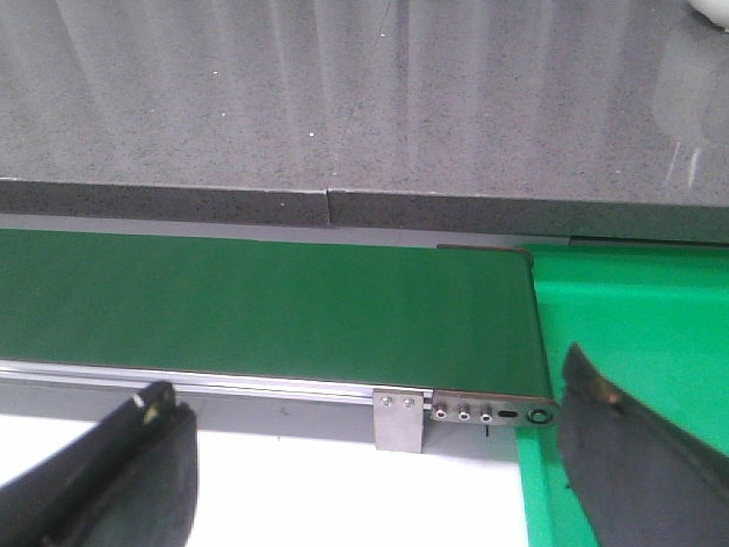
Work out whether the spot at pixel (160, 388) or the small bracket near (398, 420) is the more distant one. The small bracket near (398, 420)
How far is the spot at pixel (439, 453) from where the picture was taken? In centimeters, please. 42.2cm
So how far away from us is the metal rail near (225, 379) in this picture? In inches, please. 15.4in
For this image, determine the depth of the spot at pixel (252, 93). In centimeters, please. 70.4cm
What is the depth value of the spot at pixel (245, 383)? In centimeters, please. 39.1cm
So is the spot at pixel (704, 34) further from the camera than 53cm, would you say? Yes
